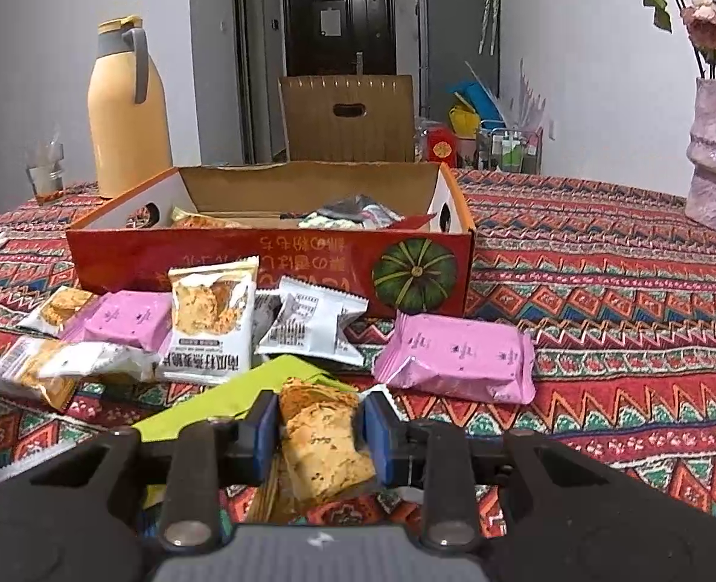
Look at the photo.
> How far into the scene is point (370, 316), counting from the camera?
329 mm
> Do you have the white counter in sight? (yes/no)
No
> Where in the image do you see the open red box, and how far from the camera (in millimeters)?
(272, 246), 307 mm
